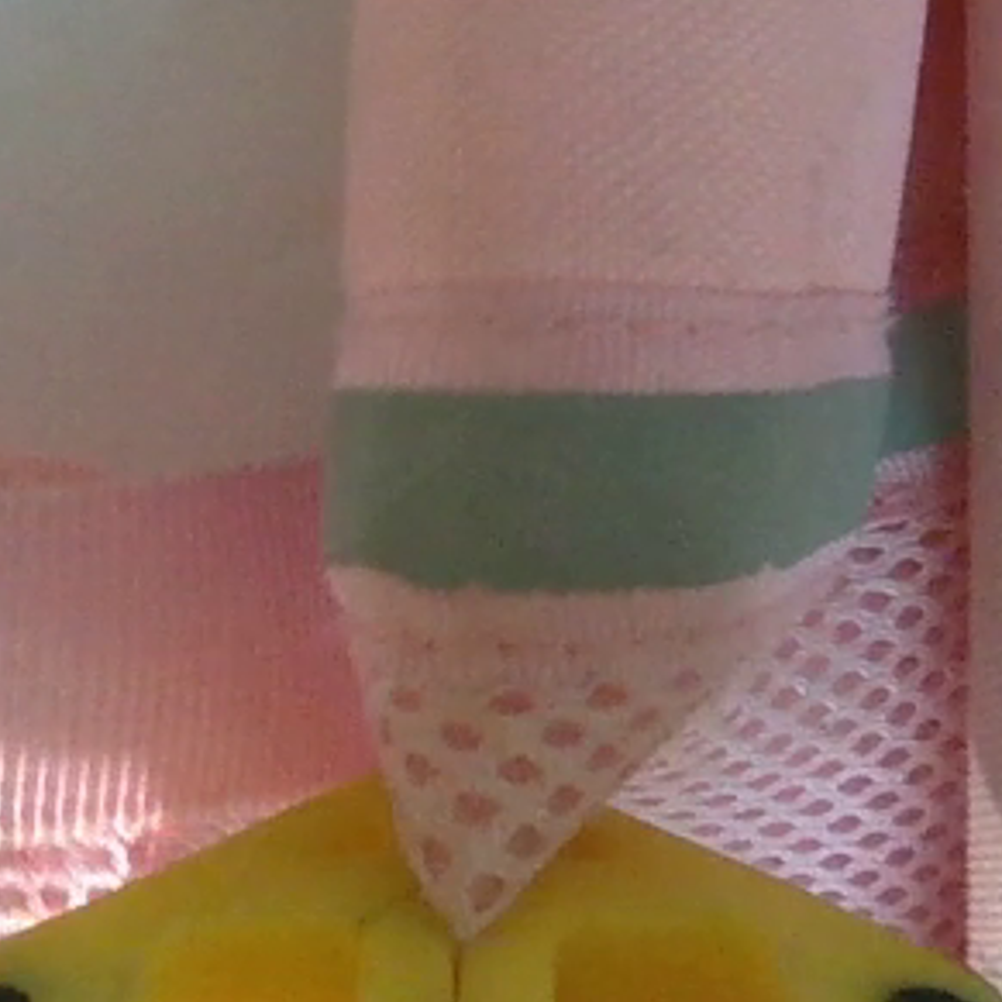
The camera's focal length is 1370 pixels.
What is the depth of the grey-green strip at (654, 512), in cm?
7.1
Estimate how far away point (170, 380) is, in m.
0.122
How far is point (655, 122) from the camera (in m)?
0.073
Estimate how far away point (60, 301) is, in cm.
11.8
